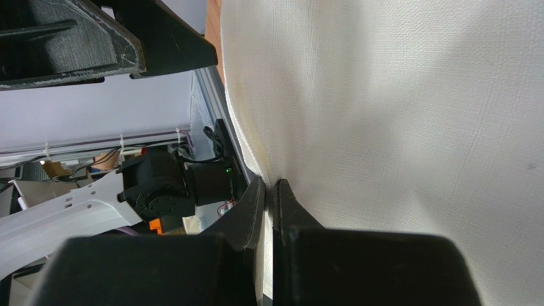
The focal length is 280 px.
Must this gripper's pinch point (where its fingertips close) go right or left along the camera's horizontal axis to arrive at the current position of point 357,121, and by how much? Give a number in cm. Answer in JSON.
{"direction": "right", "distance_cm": 5.3}

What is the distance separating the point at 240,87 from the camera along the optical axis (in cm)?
14.1

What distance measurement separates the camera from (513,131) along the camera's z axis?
0.10 m

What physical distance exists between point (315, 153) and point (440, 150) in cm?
6.6

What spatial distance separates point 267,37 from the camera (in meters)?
0.15

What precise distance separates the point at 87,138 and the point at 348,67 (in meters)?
0.70

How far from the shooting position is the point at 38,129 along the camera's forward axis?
60.1cm

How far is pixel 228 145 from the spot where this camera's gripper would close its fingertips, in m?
0.29

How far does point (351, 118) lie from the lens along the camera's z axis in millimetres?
164

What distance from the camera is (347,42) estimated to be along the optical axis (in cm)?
15.6

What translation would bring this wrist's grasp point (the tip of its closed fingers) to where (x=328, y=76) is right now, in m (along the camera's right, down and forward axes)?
(0.036, -0.062, 0.012)

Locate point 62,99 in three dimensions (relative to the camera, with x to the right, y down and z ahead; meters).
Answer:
(-0.430, -0.109, 0.568)

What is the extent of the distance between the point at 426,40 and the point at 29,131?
75.8 centimetres

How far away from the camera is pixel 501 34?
0.326 ft

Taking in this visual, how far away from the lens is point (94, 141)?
666mm

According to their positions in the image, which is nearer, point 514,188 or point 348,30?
point 514,188

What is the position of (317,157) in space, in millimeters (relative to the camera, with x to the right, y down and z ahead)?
(30, 4, 168)

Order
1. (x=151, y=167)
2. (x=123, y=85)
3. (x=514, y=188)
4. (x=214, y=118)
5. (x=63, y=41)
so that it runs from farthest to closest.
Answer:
(x=123, y=85) > (x=214, y=118) > (x=151, y=167) > (x=63, y=41) > (x=514, y=188)

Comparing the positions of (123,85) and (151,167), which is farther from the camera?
(123,85)

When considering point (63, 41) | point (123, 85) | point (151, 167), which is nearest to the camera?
point (63, 41)

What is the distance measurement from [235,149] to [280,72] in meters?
0.28

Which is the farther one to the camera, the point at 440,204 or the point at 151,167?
the point at 151,167

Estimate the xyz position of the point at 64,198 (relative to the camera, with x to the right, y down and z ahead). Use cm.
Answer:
(-25.9, 6.0, 34.5)

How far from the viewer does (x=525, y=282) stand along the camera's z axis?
103 mm

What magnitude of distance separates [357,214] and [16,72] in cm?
19.8

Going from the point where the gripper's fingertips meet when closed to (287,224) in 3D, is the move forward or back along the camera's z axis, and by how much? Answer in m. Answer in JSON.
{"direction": "back", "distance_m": 0.065}

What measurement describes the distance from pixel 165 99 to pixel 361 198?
1.959 feet
